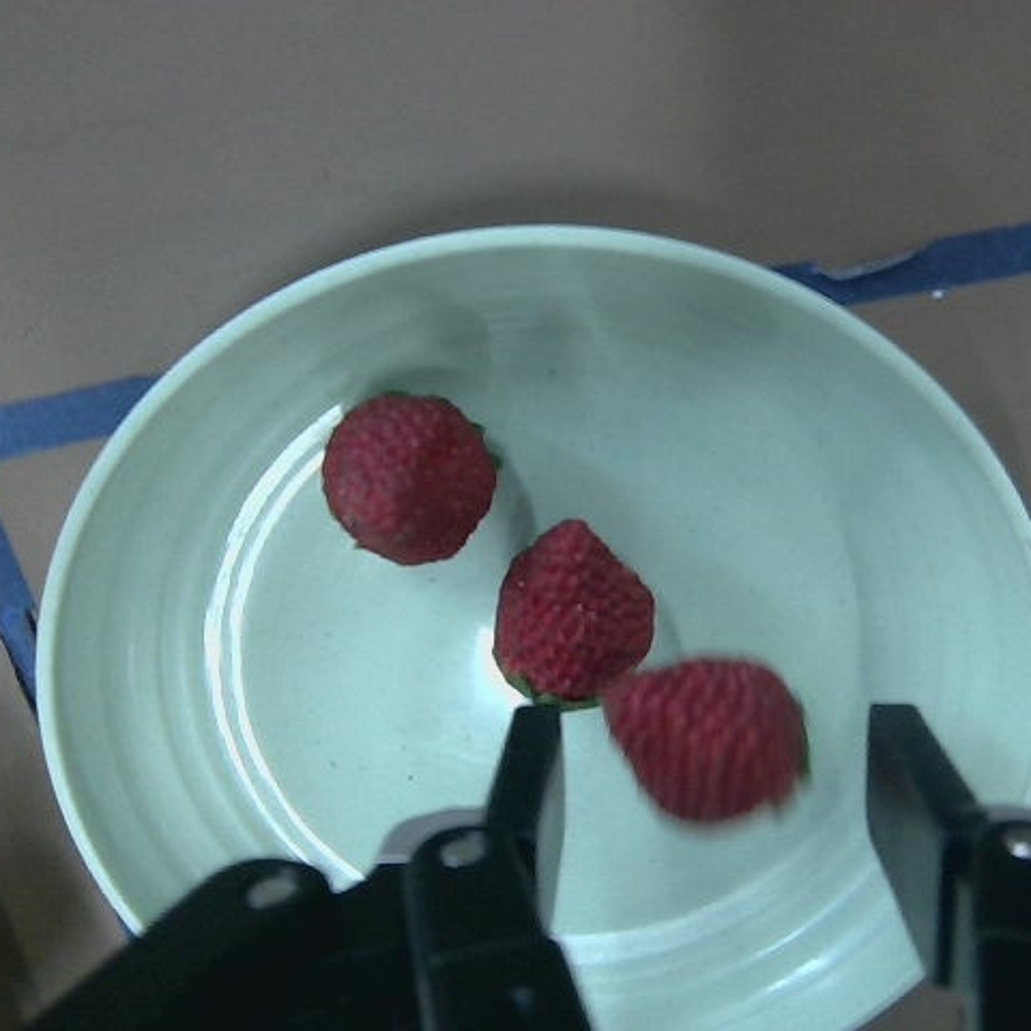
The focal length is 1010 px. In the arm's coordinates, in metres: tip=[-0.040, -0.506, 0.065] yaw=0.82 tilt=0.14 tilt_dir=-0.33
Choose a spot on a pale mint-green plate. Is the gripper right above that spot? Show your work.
Pale mint-green plate: at (263, 516)
Spot straight below the gripper: (702, 668)
Gap right in the image ≈ -0.083 m
Gap up in the image ≈ 0.026 m
Image right, in the arm's axes = (cos(yaw), sin(yaw)) = (cos(0.82), sin(0.82)) = (0.682, 0.731)
Image up, in the arm's axes = (-sin(yaw), cos(yaw)) = (-0.731, 0.682)
Move = gap right × image right + gap up × image up = -0.083 × (0.682, 0.731) + 0.026 × (-0.731, 0.682) = (-0.076, -0.043) m
New position = tip + move = (-0.040, -0.506) + (-0.076, -0.043) = (-0.116, -0.549) m
Distance to move = √((-0.076)² + (-0.043)²) = 0.087 m
Lined up (within 0.02 m)? 0.087 ≥ 0.02, so no
